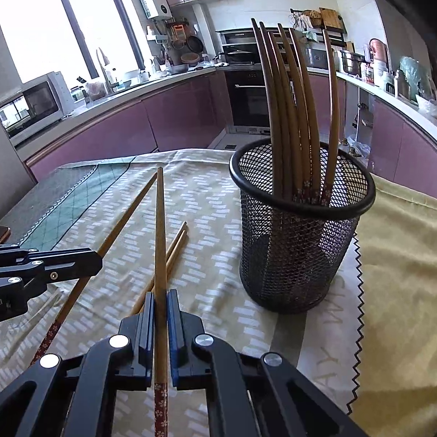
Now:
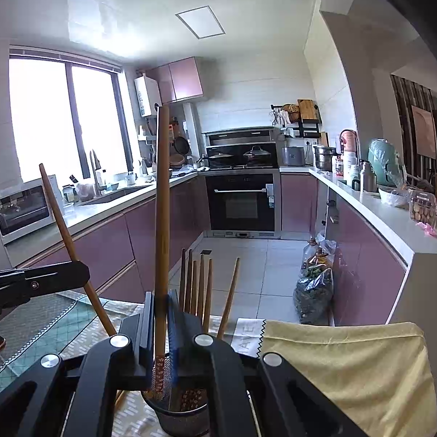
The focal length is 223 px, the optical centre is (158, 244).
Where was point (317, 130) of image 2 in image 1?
[342, 38]
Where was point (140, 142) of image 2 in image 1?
[149, 42]
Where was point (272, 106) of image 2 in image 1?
[292, 10]
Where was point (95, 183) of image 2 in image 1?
[106, 81]
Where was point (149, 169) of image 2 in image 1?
[162, 67]
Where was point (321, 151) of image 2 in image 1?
[348, 56]
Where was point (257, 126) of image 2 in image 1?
[276, 26]
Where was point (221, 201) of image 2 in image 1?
[243, 98]
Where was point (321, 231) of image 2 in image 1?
[352, 134]
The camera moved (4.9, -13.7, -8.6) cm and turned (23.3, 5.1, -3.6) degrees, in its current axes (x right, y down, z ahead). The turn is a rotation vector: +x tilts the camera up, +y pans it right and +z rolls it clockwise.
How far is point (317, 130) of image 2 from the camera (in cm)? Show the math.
Same point in image 1: (342, 38)
Lens distortion: too large to triangulate
Estimated depth ≈ 190.2 cm
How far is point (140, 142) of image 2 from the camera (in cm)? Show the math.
Same point in image 1: (149, 42)
Lens distortion: too large to triangulate
Estimated depth ≈ 236.5 cm
